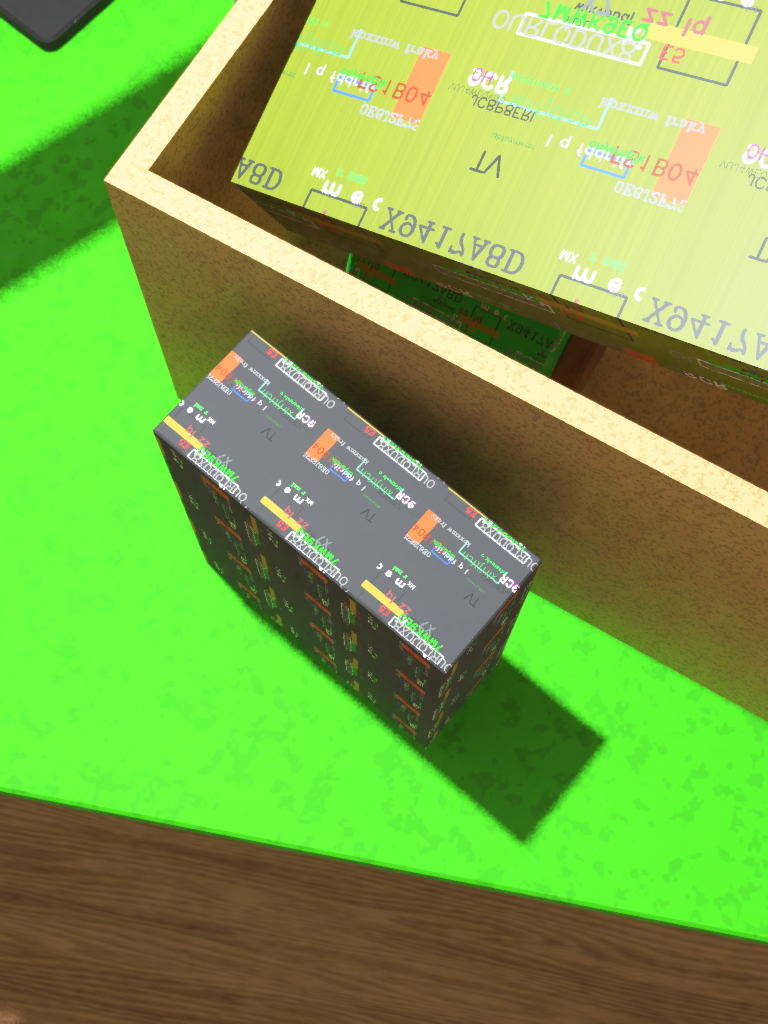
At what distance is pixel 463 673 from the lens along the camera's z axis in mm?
571

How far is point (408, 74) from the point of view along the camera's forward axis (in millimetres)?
543

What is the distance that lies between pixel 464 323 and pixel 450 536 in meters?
0.200

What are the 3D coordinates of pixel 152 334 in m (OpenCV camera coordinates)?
(-0.132, -0.101, 0.759)

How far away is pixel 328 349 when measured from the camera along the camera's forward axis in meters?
0.568

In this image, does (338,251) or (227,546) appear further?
(338,251)

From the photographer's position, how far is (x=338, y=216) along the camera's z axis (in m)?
0.543

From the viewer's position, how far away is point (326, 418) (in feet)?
1.769

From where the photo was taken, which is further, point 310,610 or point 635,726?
point 635,726

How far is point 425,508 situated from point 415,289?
202 mm

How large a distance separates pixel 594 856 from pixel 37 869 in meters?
0.832

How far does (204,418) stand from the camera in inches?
21.21

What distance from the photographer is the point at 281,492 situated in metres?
0.529

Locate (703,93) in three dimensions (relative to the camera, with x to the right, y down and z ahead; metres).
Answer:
(0.118, -0.155, 0.492)

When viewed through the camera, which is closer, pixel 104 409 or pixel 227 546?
pixel 227 546

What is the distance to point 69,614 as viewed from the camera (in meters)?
0.706

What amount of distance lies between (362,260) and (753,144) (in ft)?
0.855
